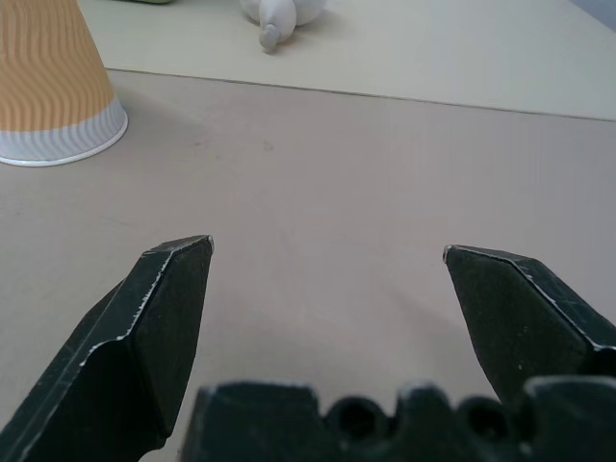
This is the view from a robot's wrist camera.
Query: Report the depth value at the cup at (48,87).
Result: 7.1 inches.
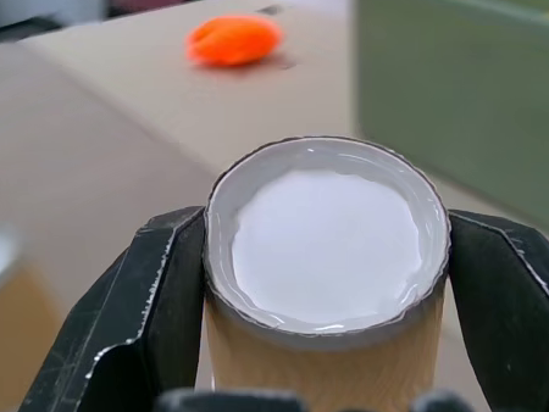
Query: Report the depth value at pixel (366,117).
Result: 16.2 inches.
